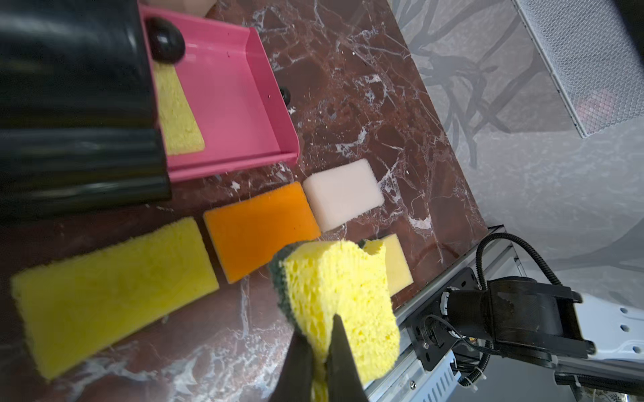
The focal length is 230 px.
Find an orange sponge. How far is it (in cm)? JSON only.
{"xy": [253, 226], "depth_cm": 24.2}
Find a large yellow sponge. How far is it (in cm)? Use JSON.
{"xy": [334, 274], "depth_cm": 9.1}
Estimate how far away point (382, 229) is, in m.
0.36
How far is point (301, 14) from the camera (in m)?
0.41
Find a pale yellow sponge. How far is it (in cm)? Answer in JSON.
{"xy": [86, 299], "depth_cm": 16.7}
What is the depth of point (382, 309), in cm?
11.4
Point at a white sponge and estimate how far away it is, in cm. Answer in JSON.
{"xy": [343, 191], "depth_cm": 30.7}
